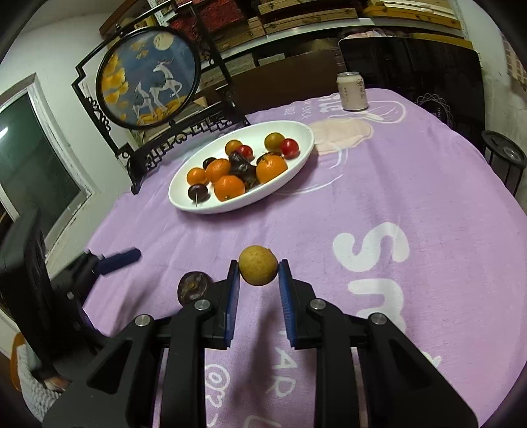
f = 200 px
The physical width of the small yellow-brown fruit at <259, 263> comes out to 0.02 m.
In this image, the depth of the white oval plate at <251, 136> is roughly 0.40 m.
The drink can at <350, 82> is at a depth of 0.34 m.
